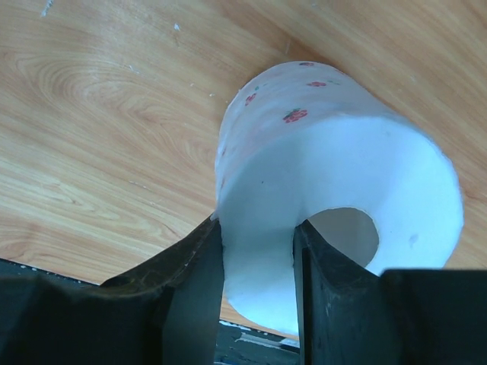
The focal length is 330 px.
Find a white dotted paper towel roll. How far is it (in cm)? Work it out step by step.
Pixel: (324, 160)
Endpoints: (222, 229), (425, 135)
Span in the image = sqrt((425 - 222)**2 + (229 - 135)**2) = 224 px
True span ~ 8.0 cm
Distance from the camera = focal length * true span / span in the image = 330 * 8.0 / 224 = 11.8 cm
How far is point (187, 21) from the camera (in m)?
0.20
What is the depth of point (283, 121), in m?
0.12
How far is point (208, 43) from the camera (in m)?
0.21
